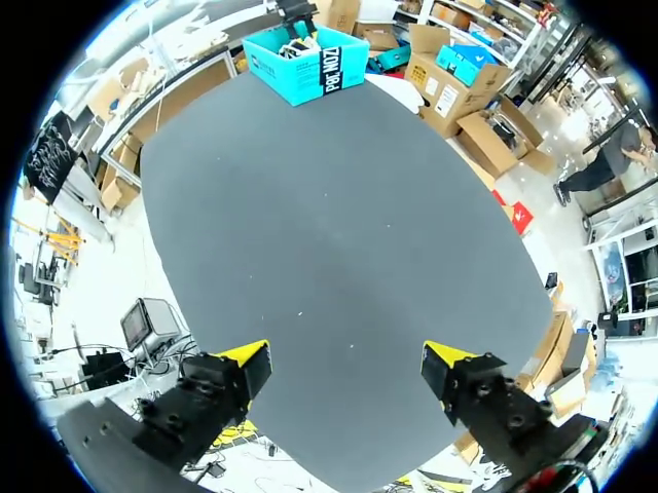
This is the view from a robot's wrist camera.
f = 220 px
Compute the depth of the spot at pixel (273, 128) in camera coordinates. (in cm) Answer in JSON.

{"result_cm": 40.7}

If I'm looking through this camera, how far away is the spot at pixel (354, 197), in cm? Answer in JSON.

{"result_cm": 37.9}

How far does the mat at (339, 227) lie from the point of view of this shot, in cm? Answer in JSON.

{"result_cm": 36.7}

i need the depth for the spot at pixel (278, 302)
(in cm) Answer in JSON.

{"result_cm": 33.8}

